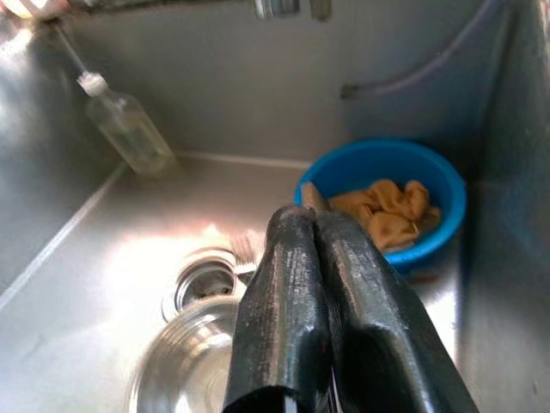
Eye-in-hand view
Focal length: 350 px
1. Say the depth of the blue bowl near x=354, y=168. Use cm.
40.7
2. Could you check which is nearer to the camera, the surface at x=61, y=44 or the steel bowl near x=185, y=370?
steel bowl near x=185, y=370
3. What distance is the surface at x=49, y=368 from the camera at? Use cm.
38.6
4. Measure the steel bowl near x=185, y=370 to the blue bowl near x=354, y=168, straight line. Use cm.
28.1
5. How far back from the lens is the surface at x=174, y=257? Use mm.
450
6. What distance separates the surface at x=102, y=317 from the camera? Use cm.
41.3
